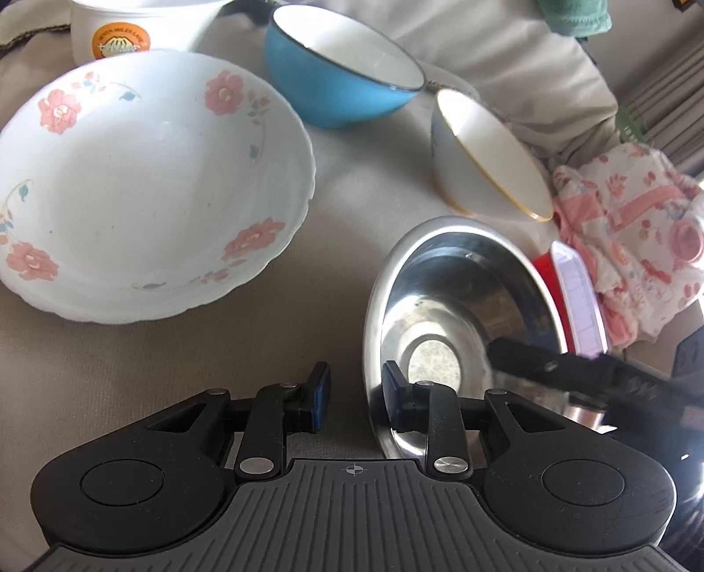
**Question:** nearer the camera? the spot at pixel (577, 263) or the spot at pixel (325, 250)
**Answer:** the spot at pixel (325, 250)

**Question:** closer one? the spot at pixel (131, 89) / the spot at pixel (445, 539)
**Answer:** the spot at pixel (445, 539)

**Question:** How far does the spot at pixel (284, 470) lie from the point of view of this shot, in centimetres?
**Answer:** 6.2 centimetres

**Question:** closer one? the spot at pixel (118, 261) / the spot at pixel (529, 300)
**Answer:** the spot at pixel (118, 261)

